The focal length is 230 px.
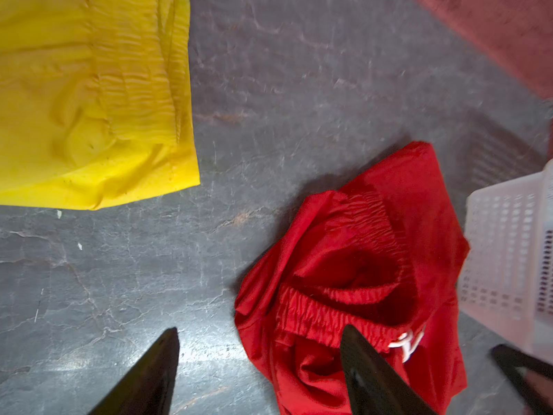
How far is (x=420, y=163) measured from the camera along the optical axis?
0.346 m

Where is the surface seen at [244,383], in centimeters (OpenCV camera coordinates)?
(-3.6, 17.9, 25.4)

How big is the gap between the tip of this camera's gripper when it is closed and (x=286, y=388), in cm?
13.4

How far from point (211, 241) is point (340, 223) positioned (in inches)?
5.59

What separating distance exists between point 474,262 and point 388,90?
0.303m

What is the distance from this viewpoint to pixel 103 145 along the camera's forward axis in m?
0.163

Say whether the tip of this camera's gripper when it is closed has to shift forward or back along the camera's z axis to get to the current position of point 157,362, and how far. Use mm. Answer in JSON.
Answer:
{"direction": "back", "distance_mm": 22}

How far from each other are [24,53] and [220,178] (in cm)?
15.8

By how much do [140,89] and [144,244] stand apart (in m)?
0.123

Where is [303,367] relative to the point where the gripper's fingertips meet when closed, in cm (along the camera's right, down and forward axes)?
(3.0, 7.7, 10.6)

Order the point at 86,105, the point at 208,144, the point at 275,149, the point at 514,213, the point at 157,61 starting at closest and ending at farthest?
the point at 86,105
the point at 157,61
the point at 208,144
the point at 275,149
the point at 514,213

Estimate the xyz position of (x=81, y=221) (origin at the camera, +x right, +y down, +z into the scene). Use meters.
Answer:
(-0.165, 0.011, 0.184)

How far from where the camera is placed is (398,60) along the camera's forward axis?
0.356 meters

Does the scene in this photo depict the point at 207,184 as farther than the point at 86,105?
Yes

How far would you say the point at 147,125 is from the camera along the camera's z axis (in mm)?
170

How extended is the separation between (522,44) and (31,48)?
2.355ft

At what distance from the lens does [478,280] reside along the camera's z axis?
1.319 ft

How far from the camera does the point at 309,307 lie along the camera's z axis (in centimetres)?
22.2

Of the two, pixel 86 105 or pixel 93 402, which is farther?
pixel 93 402

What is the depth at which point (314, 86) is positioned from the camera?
0.947 ft

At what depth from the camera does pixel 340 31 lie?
30.6 cm

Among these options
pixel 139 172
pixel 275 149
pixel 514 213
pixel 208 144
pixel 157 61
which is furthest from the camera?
pixel 514 213

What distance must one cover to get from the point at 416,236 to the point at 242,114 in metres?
0.297

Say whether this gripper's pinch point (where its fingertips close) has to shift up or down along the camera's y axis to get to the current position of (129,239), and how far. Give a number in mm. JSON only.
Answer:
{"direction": "up", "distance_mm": 23}

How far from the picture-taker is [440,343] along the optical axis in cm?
39.0

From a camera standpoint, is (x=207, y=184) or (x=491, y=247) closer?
(x=207, y=184)

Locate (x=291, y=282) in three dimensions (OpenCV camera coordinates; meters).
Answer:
(0.014, 0.071, 0.239)
